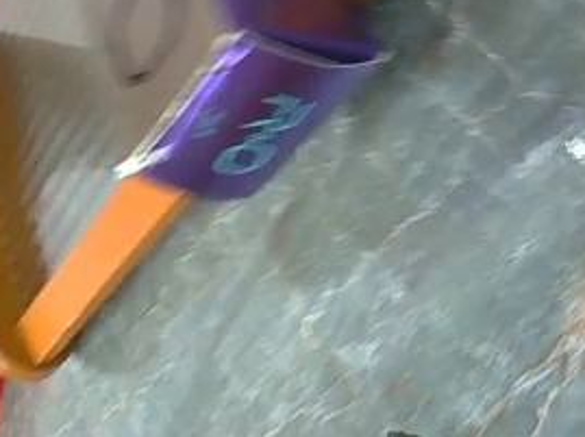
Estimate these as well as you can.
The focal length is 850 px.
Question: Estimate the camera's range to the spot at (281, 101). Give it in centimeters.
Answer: From the viewpoint of this photo, the spot at (281, 101) is 18.4 centimeters away.

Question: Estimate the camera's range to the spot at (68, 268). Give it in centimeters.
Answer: From the viewpoint of this photo, the spot at (68, 268) is 30.5 centimeters away.

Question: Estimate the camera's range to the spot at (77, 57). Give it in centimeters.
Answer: From the viewpoint of this photo, the spot at (77, 57) is 34.7 centimeters away.

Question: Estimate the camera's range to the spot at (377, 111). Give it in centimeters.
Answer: From the viewpoint of this photo, the spot at (377, 111) is 23.1 centimeters away.

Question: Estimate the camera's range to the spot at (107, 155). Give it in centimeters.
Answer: From the viewpoint of this photo, the spot at (107, 155) is 32.6 centimeters away.

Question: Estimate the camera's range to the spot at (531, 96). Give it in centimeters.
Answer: From the viewpoint of this photo, the spot at (531, 96) is 19.8 centimeters away.

